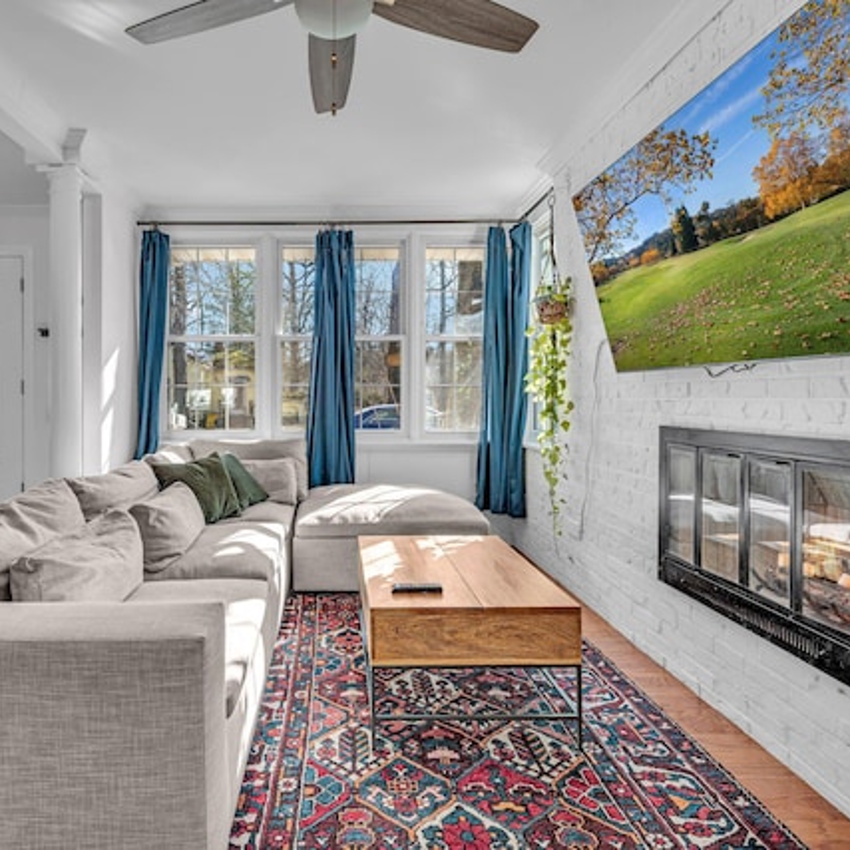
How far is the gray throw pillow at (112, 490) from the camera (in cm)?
286.4
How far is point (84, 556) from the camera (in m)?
1.836
